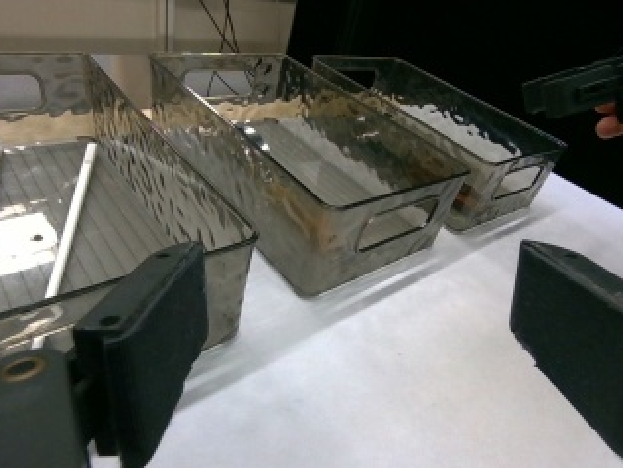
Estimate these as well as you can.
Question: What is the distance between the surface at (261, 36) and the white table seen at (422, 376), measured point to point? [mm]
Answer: It's about 1724 mm.

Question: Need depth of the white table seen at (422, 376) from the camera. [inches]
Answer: Its depth is about 10.2 in.

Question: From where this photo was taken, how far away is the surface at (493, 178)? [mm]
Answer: Depth: 368 mm.

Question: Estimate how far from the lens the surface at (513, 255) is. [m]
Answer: I'd estimate 0.389 m.

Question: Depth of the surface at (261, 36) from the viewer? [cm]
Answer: Roughly 171.9 cm from the viewpoint.

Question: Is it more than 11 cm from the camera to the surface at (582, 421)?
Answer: yep

